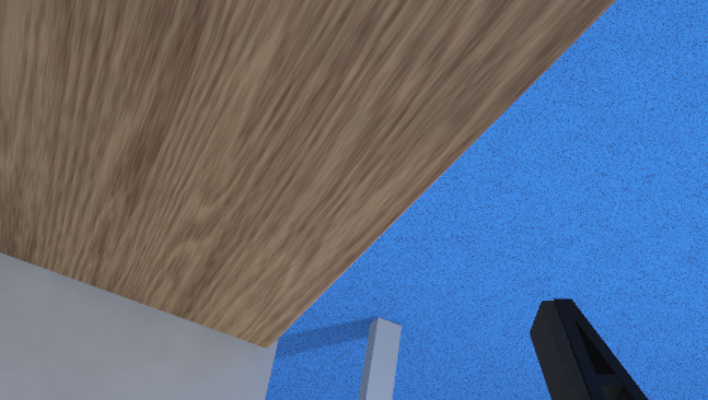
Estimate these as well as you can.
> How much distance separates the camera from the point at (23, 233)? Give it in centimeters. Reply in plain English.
From the viewpoint of this photo, the point at (23, 233) is 63.7 centimeters away.
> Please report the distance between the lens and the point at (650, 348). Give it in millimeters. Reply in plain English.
The point at (650, 348) is at a depth of 1943 millimeters.
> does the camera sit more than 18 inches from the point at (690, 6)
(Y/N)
Y
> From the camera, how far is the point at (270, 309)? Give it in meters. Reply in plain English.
The range from the camera to the point at (270, 309) is 0.673 meters.
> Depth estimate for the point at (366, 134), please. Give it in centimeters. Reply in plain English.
The depth of the point at (366, 134) is 46.6 centimeters.
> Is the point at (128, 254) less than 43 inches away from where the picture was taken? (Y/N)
Y
